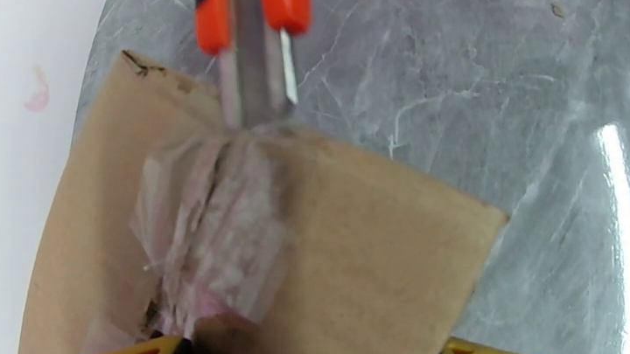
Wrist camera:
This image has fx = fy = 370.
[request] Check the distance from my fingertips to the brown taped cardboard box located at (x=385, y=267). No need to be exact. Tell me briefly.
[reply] approx 4 cm
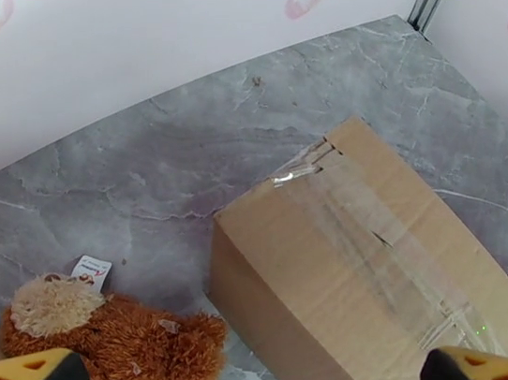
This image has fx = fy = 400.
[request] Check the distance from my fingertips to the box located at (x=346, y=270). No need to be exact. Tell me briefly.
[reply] approx 13 cm
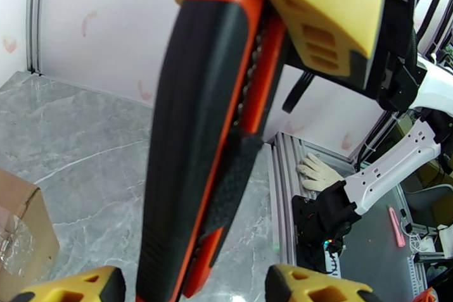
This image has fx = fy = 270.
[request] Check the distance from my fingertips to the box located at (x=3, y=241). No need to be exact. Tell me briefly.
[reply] approx 20 cm
